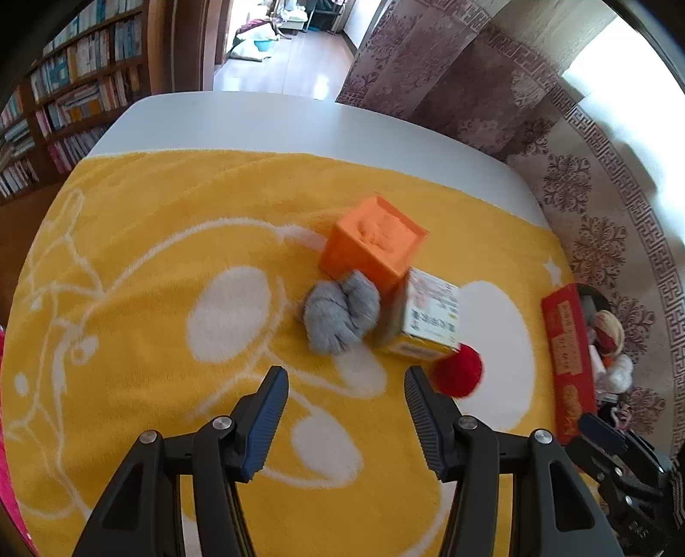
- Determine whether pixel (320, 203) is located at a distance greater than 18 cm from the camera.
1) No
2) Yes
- 2
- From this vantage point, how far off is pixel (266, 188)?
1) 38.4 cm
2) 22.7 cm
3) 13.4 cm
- 2
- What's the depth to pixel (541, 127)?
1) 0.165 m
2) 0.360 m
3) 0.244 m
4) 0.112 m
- 2
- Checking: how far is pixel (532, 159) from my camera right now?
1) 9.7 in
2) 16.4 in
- 2
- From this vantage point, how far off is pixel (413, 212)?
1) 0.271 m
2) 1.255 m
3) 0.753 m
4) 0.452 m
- 1
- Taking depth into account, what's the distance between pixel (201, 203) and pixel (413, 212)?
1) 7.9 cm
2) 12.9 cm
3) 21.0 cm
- 3
